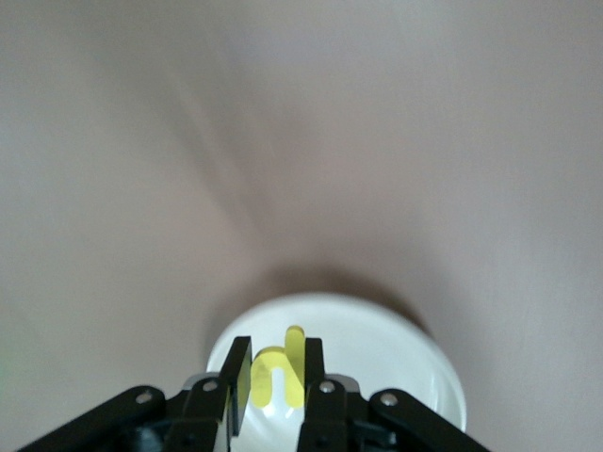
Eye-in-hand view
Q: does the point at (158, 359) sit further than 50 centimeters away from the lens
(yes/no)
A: no
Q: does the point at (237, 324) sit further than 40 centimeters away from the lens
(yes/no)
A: no
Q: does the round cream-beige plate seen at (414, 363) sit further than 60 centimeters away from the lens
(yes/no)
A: no
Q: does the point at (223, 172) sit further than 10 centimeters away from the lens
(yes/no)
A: yes
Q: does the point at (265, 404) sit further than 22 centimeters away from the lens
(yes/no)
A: no
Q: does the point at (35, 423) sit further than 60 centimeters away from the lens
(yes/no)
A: no
